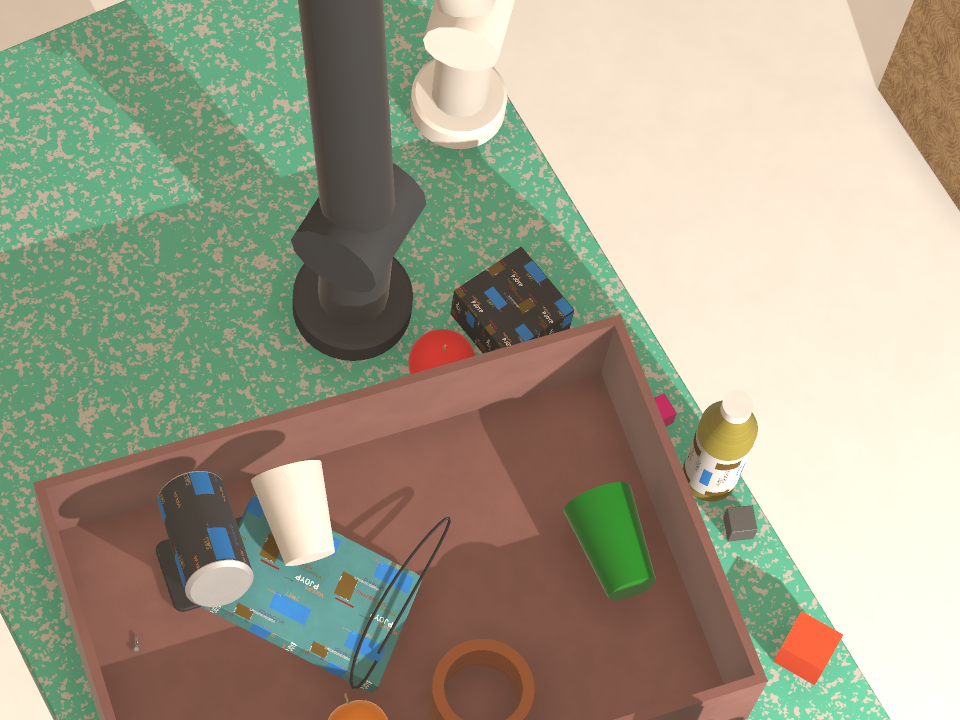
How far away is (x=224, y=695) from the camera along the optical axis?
270.1 centimetres

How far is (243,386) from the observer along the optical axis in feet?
9.32

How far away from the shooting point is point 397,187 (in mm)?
2683

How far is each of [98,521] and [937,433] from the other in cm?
146.9

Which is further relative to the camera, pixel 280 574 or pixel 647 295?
pixel 647 295

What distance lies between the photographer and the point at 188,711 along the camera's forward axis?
269.2cm

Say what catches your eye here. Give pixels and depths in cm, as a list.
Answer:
- can [205, 539]: 261.9 cm
- box [321, 602]: 269.4 cm

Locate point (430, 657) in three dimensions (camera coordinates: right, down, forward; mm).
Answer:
(-48, 291, 2733)

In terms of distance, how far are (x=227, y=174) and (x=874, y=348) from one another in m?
1.26

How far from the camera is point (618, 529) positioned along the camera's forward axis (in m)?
2.73

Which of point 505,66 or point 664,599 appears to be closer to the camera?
point 664,599

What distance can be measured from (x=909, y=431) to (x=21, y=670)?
48.87 inches

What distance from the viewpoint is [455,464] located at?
2.82 meters

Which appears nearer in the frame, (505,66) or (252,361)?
(252,361)

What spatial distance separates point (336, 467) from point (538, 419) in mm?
213

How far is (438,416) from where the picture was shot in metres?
2.83

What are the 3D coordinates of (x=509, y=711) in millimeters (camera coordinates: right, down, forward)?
(29, 342, 2716)

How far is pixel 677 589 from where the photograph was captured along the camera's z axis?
278.2 cm
